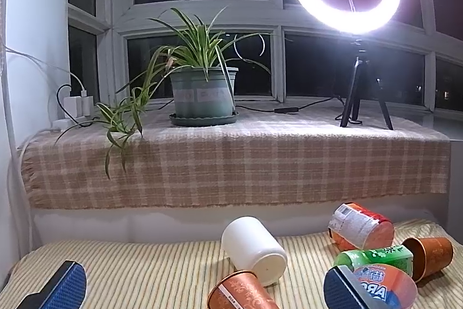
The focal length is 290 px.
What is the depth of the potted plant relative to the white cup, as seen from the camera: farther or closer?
Farther.
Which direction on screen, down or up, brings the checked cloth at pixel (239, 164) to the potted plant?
Up.
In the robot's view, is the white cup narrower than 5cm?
Nope.
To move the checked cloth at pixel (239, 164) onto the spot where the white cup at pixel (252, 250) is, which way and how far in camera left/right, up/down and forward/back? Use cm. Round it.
Right by 0cm, then down by 12cm, then back by 12cm.
